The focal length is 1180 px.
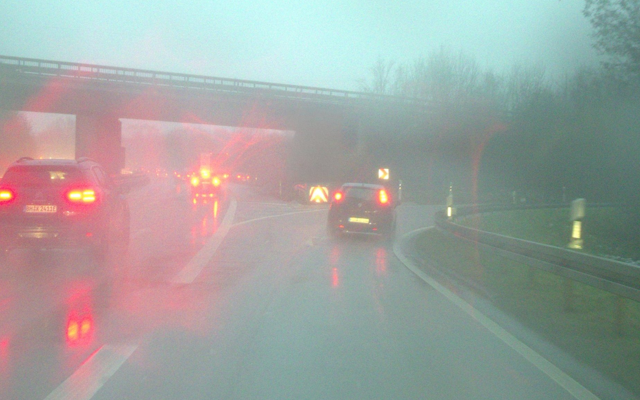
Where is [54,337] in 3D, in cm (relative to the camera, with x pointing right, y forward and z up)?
(-386, 1723, -198)

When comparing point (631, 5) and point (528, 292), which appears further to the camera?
point (631, 5)

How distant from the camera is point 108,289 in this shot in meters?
17.3

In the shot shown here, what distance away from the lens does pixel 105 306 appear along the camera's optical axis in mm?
17401

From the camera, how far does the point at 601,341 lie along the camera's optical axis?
446 inches

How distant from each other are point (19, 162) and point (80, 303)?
2205 millimetres

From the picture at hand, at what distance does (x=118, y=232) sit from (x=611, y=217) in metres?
7.70

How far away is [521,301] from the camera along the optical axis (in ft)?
42.6

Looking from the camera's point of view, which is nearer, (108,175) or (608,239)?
(608,239)

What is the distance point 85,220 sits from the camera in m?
17.3

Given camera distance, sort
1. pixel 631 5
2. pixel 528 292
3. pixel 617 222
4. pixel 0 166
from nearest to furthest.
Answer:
pixel 617 222 → pixel 528 292 → pixel 0 166 → pixel 631 5

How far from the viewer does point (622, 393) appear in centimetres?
839

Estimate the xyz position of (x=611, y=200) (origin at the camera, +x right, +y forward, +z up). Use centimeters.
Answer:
(311, 1265, 0)

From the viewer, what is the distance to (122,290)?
17.5m

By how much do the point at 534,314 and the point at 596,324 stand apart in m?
0.94

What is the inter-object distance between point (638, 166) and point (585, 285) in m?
1.38

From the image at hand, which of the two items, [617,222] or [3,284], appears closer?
[617,222]

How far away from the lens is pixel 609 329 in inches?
457

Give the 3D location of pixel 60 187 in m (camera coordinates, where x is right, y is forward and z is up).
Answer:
(-3.79, 17.30, 0.18)

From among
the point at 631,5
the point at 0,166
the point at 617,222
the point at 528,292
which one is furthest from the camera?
the point at 631,5

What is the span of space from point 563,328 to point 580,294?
0.76 metres

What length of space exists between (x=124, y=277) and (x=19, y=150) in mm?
2386

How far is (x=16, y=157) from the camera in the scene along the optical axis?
1715 centimetres
